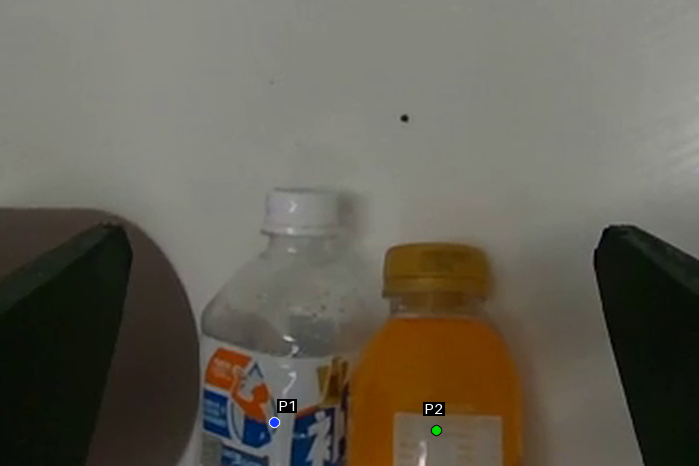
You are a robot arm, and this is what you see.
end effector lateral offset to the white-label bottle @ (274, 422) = left by 3.4cm
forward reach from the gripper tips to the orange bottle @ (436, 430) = 1.4cm
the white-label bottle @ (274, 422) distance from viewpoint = 28.8cm
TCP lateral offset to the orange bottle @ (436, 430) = right by 2.3cm
